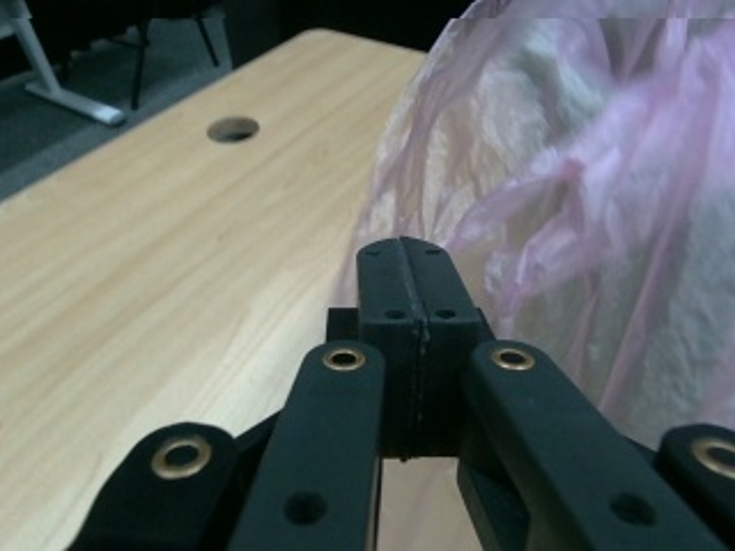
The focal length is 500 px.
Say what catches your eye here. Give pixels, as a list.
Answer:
- pink bag [676,207]

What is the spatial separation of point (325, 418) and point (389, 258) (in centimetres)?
6.3

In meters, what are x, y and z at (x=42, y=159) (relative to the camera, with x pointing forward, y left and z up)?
(1.599, 1.062, 0.379)

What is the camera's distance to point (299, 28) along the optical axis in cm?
149.8

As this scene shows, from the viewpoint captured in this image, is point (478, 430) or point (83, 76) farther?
point (83, 76)

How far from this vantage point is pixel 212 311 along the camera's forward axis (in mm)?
319

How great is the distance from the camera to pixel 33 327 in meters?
0.31

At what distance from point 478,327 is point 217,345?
0.24m

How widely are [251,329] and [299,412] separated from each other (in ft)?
0.83

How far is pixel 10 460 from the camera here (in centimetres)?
24.9

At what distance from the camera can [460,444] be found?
0.09 m

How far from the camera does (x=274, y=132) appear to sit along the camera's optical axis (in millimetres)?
471

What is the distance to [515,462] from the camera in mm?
63

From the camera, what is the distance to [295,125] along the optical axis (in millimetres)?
479

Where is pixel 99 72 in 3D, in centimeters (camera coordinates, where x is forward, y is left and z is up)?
(199.7, 108.9, 82.7)

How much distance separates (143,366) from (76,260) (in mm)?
117

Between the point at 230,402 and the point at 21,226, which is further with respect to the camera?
the point at 21,226
